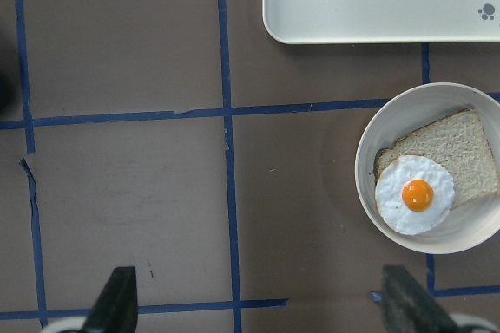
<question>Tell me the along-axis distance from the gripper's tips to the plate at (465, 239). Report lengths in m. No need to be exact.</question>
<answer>0.31m along the approach axis.</answer>
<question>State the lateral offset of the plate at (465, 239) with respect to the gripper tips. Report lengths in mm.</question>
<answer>Looks like 271mm right.</answer>
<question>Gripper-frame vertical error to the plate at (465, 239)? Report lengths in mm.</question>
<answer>Go 105mm down.</answer>
